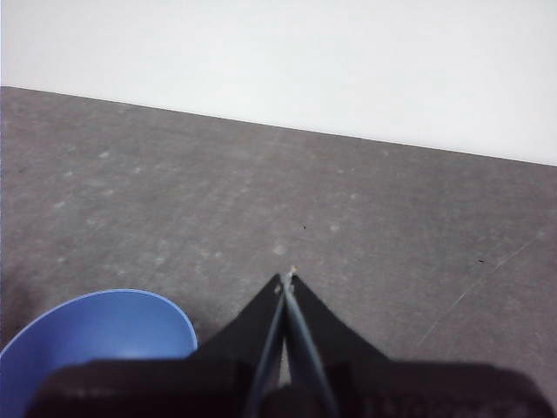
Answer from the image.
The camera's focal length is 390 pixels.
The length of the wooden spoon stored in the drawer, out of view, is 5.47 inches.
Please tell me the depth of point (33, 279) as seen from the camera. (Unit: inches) 17.6 inches
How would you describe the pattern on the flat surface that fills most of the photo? The surface has a mottled pattern with lighter, speckled patches.
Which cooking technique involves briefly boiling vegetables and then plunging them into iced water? Blanching
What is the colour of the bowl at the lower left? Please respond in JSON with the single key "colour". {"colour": "blue"}
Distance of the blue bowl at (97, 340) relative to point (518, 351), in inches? 16.0 inches
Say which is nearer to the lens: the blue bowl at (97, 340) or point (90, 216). The blue bowl at (97, 340)
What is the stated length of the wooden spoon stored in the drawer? 5.47 inches
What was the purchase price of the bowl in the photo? The price of the bowl cannot be determined from the photo.
